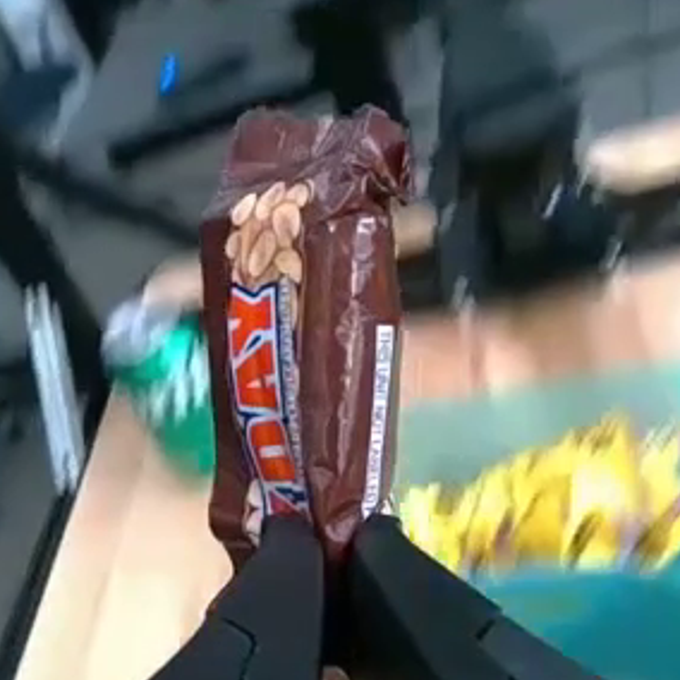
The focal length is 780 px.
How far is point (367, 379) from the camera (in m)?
0.104
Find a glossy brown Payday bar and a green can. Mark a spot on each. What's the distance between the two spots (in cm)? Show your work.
Glossy brown Payday bar: pixel (300, 286), depth ~ 10.7 cm
Green can: pixel (152, 336), depth ~ 48.4 cm
Difference in the image plane ~ 8.4 cm
Depth difference = 48.4 - 10.7 = 37.7 cm
Total distance = sqrt(difference in the image plane**2 + depth difference**2) = sqrt(8.4**2 + 37.7**2) = 38.6 cm
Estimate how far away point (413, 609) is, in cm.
7.6
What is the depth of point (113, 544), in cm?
54.3
